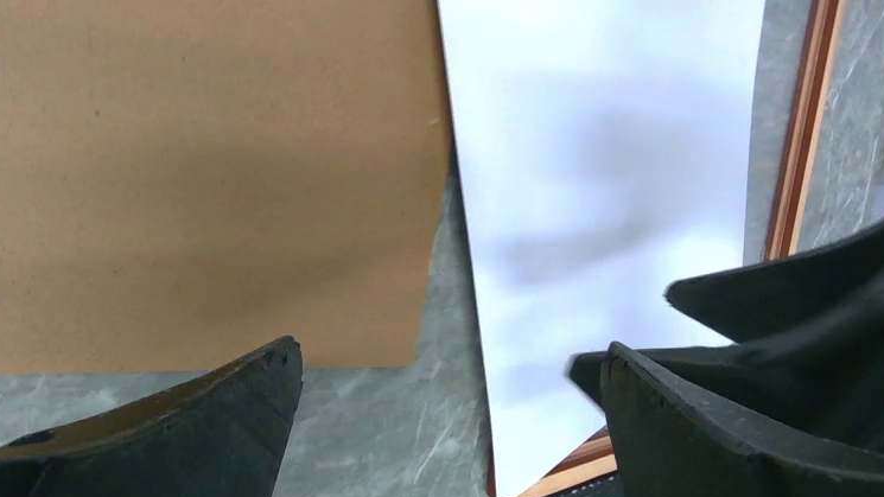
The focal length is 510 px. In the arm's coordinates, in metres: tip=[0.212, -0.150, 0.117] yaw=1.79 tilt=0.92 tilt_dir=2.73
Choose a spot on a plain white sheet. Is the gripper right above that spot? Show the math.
Plain white sheet: pixel (599, 85)
Spot straight below the gripper: (317, 290)
Gap right in the image ≈ 0.180 m
Gap up in the image ≈ 0.108 m
Image right, in the arm's axes = (cos(yaw), sin(yaw)) = (cos(1.79), sin(1.79)) = (-0.217, 0.976)
Image up, in the arm's axes = (-sin(yaw), cos(yaw)) = (-0.976, -0.217)
Move = gap right · image right + gap up · image up = 0.180 · (-0.217, 0.976) + 0.108 · (-0.976, -0.217) = (-0.144, 0.152) m
New position = tip + move = (0.212, -0.150) + (-0.144, 0.152) = (0.068, 0.002) m
Distance to move = √((-0.144)² + 0.152²) = 0.209 m
Lined up (within 0.02 m)? 0.209 ≥ 0.02, so no
